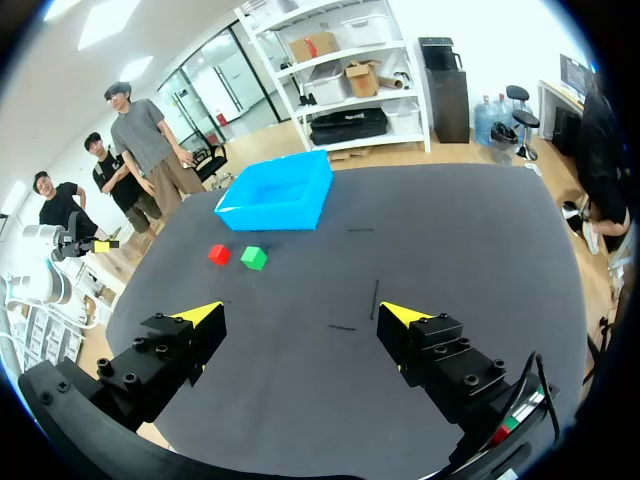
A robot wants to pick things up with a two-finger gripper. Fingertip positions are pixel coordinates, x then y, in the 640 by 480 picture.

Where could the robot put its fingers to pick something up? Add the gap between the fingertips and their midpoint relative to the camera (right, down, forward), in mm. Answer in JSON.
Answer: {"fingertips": [[212, 267], [230, 246]], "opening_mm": 60, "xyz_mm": [-186, 51, 426]}

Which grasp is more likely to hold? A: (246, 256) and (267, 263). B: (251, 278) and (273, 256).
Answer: A

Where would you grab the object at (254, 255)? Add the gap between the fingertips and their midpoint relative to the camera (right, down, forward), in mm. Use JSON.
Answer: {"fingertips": [[249, 275], [263, 247]], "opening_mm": 63, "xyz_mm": [-95, 51, 379]}

